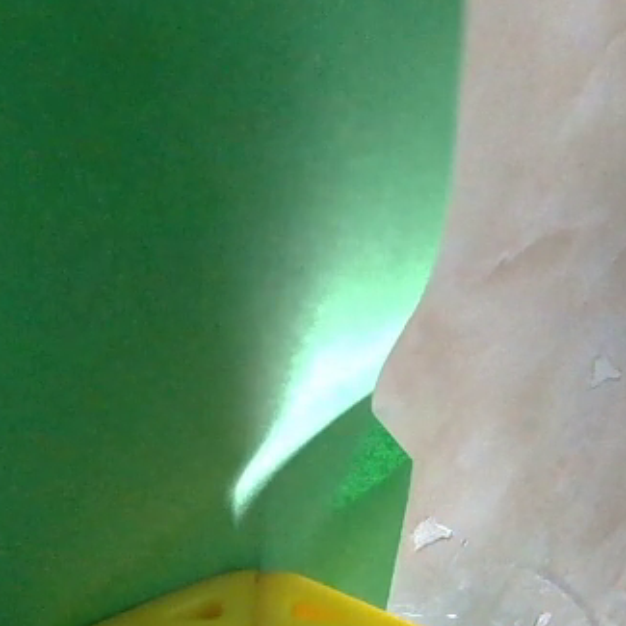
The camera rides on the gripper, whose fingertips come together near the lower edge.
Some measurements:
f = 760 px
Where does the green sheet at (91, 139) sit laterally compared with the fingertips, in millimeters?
left by 12 mm

